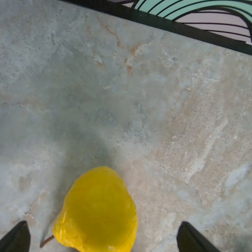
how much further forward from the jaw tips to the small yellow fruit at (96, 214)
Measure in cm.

Around 1.1 cm to go.

